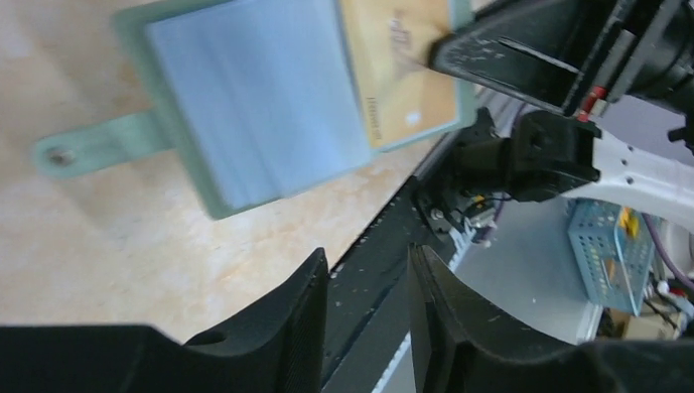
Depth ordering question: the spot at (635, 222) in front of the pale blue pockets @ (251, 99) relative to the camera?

Nope.

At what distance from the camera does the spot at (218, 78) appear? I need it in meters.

0.189 meters.

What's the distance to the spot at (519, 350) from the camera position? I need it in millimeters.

71 millimeters.

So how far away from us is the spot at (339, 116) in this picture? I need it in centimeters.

21.6 centimeters.

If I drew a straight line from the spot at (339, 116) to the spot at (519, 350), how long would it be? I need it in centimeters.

16.3 centimeters.

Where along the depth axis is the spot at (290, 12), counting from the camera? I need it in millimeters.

187 millimeters.

